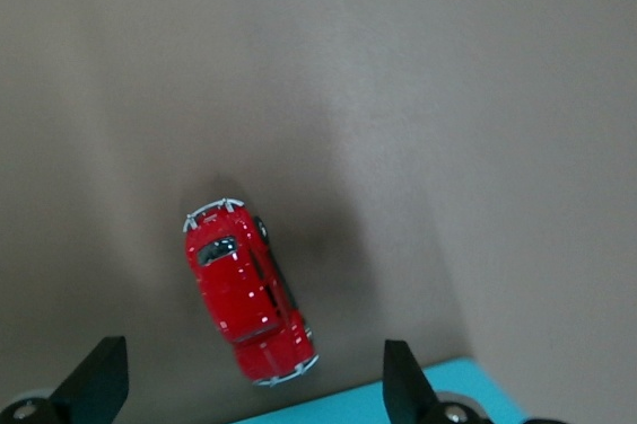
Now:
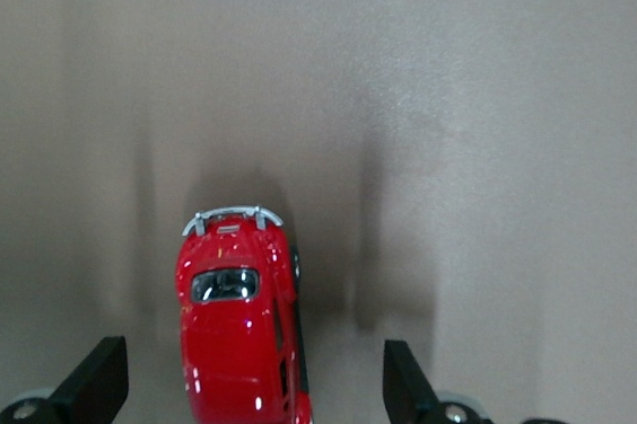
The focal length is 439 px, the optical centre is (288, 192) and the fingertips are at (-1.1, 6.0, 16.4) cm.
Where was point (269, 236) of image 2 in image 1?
[237, 214]
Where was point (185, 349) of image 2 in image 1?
[206, 294]
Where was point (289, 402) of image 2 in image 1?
[280, 310]
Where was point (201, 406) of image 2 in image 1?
[226, 330]
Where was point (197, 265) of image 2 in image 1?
[197, 246]
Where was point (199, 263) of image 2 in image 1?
[198, 244]
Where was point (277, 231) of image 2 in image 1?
[241, 210]
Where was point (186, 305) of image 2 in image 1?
[197, 271]
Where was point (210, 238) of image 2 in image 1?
[201, 228]
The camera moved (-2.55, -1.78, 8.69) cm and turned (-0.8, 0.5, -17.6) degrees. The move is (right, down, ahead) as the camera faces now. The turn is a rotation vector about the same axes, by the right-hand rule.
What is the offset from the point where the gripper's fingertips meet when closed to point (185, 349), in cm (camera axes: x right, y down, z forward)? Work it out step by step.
In image 1: (206, 294)
Lens distortion: small
Corrected for the turn = (206, 294) rotated by (0.8, -0.5, 17.6) degrees = (176, 258)
Parallax in y = 258 - 349 = -91 px
Pixels from centre = 258 - 192 = 66 px
Depth = (focal length · move down - pixels from centre · move ahead) / parallax = (439 · (-1.78) - 66 · 8.69) / (-91) = (-781.42 - 573.54) / (-91) = -1354.96 / (-91) = 14.9 cm
Right of the camera = (x - centre x) · depth / focal length = (185 - 288) · 14.9 / 439 = -3.5 cm
Down from the camera = (y - centre y) · depth / focal length = (349 - 192) · 14.9 / 439 = 5.3 cm
Offset = (right, down, depth) - fingertips = (-3.5, 5.3, 14.9) - (-1.1, 6.0, 16.4) = (-2.4, -0.7, -1.5) cm
Between the fingers? maybe
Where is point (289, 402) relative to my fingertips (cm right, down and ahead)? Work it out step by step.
In image 1: (280, 310)
Lens distortion: small
Corrected for the turn = (280, 310) rotated by (0.8, -0.5, 17.6) degrees = (242, 295)
Parallax in y = 295 - 402 = -107 px
Pixels from centre = 295 - 192 = 103 px
Depth = (focal length · move down - pixels from centre · move ahead) / parallax = (439 · (-1.78) - 103 · 8.69) / (-107) = (-781.42 - 895.07) / (-107) = -1676.49 / (-107) = 15.7 cm
Right of the camera = (x - centre x) · depth / focal length = (289 - 288) · 15.7 / 439 = 0.0 cm
Down from the camera = (y - centre y) · depth / focal length = (402 - 192) · 15.7 / 439 = 7.5 cm
Offset = (right, down, depth) - fingertips = (0.0, 7.5, 15.7) - (-1.1, 6.0, 16.4) = (1.1, 1.5, -0.7) cm
Between the fingers? maybe
